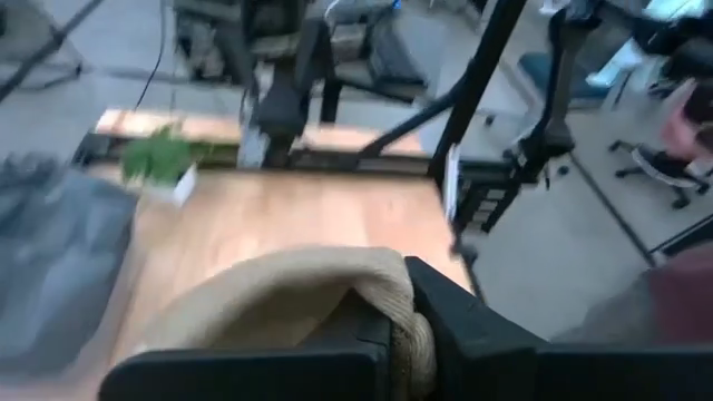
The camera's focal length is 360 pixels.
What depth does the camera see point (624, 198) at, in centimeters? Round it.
241 centimeters
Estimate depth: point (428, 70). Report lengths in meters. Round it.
1.05 meters
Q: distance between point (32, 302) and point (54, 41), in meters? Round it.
2.47 meters
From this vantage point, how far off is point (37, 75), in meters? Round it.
2.18 meters
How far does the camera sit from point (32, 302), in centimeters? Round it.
38 centimeters
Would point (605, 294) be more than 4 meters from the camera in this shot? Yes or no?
no
